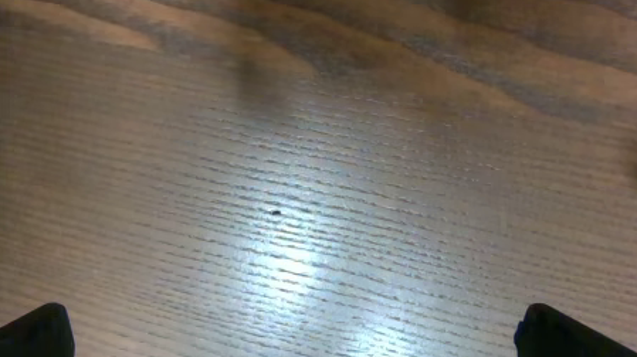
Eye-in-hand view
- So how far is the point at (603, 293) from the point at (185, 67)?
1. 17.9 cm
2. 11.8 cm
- 1
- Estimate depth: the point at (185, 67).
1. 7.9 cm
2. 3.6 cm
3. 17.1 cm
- 3
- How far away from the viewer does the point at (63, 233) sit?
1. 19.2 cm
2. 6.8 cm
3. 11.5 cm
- 1
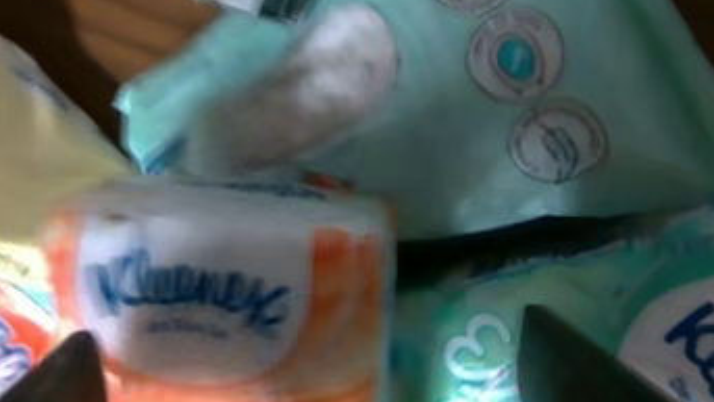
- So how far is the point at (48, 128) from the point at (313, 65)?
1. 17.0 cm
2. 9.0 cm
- 2
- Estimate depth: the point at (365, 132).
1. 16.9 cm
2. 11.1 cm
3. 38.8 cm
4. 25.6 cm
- 2
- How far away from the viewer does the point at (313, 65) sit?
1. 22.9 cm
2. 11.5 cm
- 2
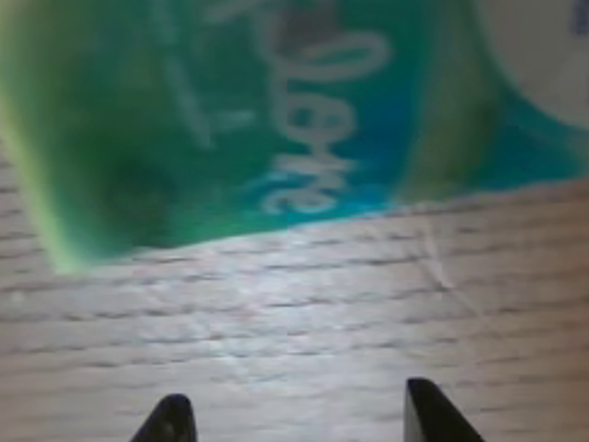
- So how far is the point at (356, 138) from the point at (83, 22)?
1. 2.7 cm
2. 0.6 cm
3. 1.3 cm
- 1
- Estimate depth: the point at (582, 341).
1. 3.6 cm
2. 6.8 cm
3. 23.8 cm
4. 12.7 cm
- 4
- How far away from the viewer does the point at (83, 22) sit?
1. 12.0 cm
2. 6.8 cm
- 2
